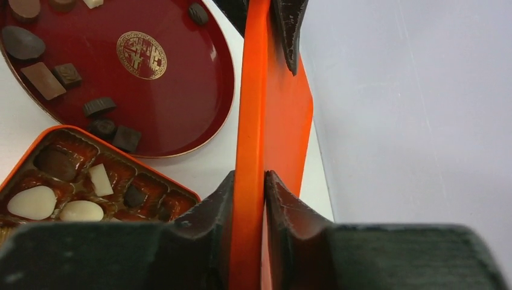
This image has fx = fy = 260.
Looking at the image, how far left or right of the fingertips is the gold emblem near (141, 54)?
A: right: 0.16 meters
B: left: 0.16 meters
B
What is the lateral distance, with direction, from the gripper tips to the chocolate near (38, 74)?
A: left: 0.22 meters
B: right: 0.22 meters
A
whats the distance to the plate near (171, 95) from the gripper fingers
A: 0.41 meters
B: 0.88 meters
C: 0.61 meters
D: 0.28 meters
D
